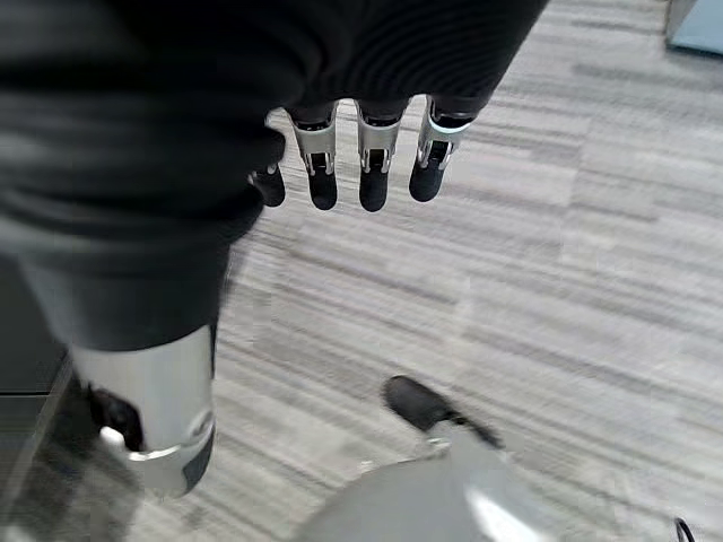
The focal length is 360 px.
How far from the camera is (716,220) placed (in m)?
0.55

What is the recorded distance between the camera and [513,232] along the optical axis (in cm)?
61.8

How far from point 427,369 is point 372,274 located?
7.71 inches

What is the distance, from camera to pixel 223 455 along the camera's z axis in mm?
644

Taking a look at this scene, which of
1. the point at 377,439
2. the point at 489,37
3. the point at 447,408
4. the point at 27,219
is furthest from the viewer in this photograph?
the point at 377,439

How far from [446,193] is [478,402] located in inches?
14.73

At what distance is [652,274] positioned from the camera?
0.55 meters

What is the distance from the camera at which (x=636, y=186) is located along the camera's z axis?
589mm

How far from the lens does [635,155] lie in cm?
60.2

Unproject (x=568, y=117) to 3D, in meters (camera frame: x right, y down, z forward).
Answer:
(0.408, -0.310, 0.645)

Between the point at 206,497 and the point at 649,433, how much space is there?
0.71 metres

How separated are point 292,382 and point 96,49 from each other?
642 mm

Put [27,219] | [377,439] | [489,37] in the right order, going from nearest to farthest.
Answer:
[27,219] → [489,37] → [377,439]

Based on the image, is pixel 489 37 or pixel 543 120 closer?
pixel 489 37

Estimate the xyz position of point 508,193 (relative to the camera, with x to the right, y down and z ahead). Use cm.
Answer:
(29.6, -17.0, 63.7)

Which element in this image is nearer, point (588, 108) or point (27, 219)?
point (27, 219)

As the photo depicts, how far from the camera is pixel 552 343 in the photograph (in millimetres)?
560

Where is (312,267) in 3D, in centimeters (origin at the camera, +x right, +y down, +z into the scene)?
(-6.2, -4.3, 69.7)

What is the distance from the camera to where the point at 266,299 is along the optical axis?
705mm

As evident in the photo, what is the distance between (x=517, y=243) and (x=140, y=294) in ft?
2.13

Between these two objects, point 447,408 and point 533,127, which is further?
point 533,127

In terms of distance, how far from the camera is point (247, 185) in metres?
0.07

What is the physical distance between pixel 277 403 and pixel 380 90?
63.2 cm
